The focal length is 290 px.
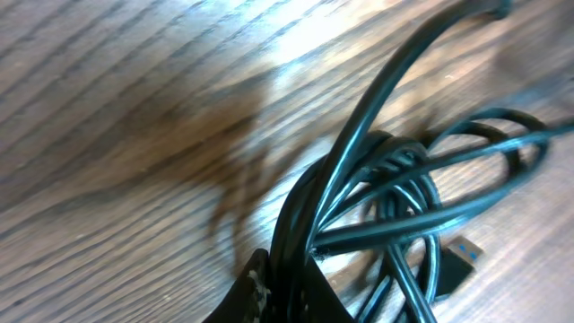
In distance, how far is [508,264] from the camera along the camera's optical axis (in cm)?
18.1

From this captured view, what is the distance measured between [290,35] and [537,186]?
0.17 meters

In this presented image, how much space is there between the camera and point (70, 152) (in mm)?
98

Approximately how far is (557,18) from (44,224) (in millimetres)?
232

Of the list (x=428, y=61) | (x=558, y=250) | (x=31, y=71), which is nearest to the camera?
(x=31, y=71)

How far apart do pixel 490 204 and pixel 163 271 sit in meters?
0.17

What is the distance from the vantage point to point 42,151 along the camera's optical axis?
0.315 feet

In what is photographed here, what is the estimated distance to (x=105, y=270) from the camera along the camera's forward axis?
11.4cm

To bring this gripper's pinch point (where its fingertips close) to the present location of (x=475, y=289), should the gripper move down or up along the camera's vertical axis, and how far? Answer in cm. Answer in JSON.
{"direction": "down", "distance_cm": 4.6}

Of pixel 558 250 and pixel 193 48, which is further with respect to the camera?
pixel 558 250

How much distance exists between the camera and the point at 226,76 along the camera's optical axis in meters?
0.10

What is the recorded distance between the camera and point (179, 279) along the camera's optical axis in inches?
4.89

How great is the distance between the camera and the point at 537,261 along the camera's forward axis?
188 millimetres

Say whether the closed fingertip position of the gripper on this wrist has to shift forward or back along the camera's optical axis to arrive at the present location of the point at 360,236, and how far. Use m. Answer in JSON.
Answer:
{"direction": "forward", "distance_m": 0.022}

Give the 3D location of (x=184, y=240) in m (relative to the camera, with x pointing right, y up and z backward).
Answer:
(-0.042, -0.032, -0.119)

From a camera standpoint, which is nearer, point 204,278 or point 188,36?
point 188,36

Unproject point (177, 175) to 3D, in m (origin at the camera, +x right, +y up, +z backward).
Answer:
(-0.042, -0.005, -0.110)

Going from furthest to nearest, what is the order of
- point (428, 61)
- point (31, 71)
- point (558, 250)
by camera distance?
point (558, 250)
point (428, 61)
point (31, 71)

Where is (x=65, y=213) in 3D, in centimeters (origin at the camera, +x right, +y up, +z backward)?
(-8.0, -1.9, -10.4)

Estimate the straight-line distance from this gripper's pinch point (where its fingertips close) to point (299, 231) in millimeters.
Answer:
14

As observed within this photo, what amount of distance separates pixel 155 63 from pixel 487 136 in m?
0.15

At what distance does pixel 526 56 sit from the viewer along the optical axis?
0.446 feet

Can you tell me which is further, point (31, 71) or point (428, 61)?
point (428, 61)

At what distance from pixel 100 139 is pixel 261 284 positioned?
0.07m

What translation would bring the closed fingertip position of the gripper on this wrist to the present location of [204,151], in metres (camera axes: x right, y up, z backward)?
(-0.030, 0.038, -0.015)

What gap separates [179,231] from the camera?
117 millimetres

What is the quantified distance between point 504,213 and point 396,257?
0.08 m
